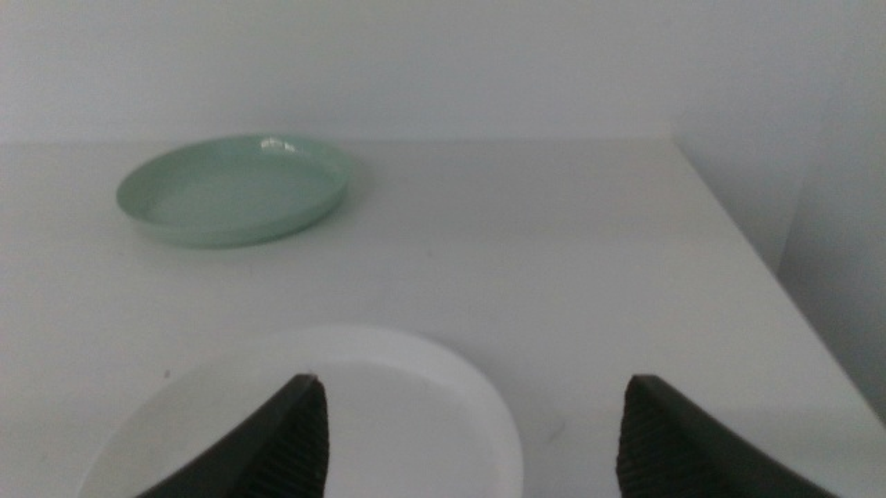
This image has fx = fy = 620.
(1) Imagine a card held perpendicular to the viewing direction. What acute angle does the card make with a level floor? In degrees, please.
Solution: 59
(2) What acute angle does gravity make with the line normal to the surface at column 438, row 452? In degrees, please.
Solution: 1
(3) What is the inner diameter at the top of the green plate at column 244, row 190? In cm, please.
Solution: 17.5
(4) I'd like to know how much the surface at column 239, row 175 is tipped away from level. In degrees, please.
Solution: 1
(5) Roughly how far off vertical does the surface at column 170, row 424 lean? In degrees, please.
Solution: 63
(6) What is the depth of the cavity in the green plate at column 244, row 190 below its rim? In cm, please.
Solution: 1.6
